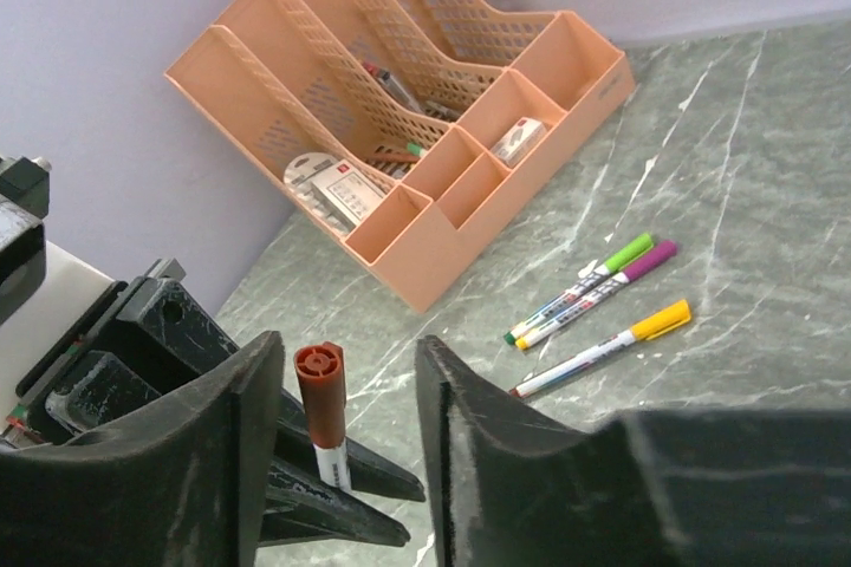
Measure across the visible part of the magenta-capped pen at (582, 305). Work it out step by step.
Actual size ≈ 14.2 cm
Edges: (520, 348), (674, 243)
Size in pixels = √((674 − 520)² + (348 − 243)²) = 186 px
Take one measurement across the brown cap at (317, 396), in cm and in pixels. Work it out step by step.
Actual size ≈ 1.1 cm
Edges: (302, 398), (345, 394)
Size in pixels = √((345 − 302)² + (398 − 394)²) = 43 px
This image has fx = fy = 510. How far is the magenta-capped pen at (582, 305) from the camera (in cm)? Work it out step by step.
Distance from the camera = focal length × actual size / size in pixels = 510 × 14.2 / 186 = 38.9 cm
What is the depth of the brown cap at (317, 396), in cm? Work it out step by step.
Distance from the camera = focal length × actual size / size in pixels = 510 × 1.1 / 43 = 13.0 cm
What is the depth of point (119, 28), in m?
0.64
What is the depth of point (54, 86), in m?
0.62
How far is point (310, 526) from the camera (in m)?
0.18
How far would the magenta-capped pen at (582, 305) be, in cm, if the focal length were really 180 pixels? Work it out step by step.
Distance from the camera = focal length × actual size / size in pixels = 180 × 14.2 / 186 = 13.7 cm
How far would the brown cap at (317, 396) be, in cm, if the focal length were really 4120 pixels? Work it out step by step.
Distance from the camera = focal length × actual size / size in pixels = 4120 × 1.1 / 43 = 105.4 cm
